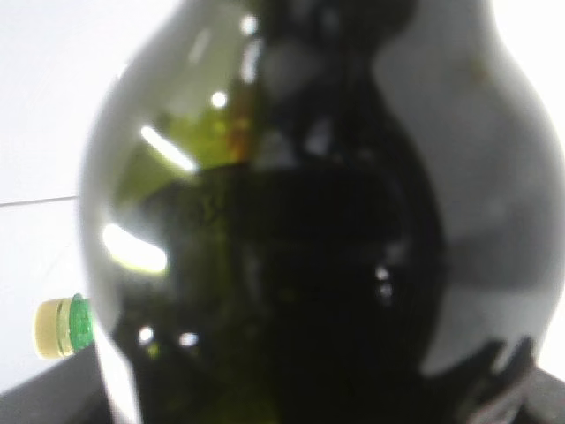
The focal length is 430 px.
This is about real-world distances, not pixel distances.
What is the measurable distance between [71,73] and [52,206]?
0.11 metres

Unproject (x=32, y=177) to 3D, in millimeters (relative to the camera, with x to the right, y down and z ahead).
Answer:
(-205, -16, 358)

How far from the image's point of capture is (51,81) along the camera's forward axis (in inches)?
13.76

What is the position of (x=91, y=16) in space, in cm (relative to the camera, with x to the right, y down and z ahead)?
(-15.0, -14.3, 34.5)

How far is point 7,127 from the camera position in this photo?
35.6 centimetres

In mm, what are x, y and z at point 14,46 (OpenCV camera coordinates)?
(-212, -120, 347)

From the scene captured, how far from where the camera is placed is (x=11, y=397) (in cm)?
6.7

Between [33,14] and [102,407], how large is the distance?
37.1cm

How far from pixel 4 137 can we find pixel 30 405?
1.175 feet

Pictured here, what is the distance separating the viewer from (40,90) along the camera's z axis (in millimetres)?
350

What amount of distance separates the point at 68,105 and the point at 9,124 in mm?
53

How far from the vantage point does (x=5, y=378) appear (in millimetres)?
375

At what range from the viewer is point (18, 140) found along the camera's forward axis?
35.7cm

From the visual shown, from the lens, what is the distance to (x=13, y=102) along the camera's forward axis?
13.90 inches

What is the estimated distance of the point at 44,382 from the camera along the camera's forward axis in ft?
0.24

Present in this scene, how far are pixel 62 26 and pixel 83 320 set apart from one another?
0.802ft

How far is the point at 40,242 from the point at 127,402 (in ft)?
1.11

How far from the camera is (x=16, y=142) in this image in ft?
1.17
